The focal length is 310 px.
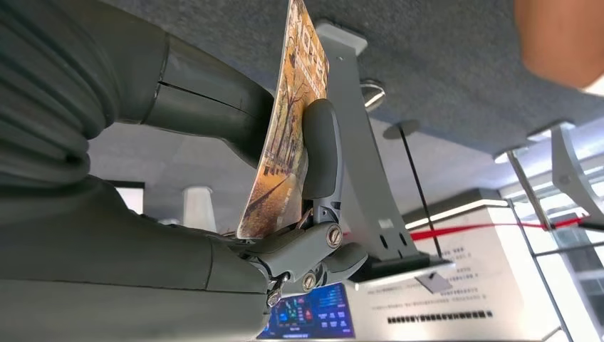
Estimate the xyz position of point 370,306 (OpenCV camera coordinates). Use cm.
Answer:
(123.7, 233.3, 542.1)

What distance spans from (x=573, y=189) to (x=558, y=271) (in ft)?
8.767

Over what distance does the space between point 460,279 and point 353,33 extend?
4.573m

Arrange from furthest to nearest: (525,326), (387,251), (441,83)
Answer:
(525,326), (441,83), (387,251)

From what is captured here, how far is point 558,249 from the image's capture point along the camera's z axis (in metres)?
4.682

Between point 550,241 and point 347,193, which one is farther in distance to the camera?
point 550,241

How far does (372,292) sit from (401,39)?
4.889 meters

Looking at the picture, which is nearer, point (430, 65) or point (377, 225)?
point (377, 225)

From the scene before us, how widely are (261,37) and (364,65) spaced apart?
0.596 m

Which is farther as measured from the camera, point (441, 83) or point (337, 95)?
point (441, 83)

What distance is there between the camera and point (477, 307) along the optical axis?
14.652 ft

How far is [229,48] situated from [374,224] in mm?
947

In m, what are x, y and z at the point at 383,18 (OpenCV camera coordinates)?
(0.362, -0.686, 1.336)

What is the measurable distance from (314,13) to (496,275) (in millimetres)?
4719

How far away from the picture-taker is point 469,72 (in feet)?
6.126

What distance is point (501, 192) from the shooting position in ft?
17.007

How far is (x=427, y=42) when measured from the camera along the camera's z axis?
1.539m

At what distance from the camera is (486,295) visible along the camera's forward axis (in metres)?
4.436

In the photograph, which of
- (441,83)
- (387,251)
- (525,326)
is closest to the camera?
(387,251)

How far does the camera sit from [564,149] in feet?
9.464

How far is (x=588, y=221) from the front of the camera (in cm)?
276.7

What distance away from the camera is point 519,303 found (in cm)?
418.8

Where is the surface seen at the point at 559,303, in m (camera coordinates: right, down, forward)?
(3.892, 1.948, 4.575)
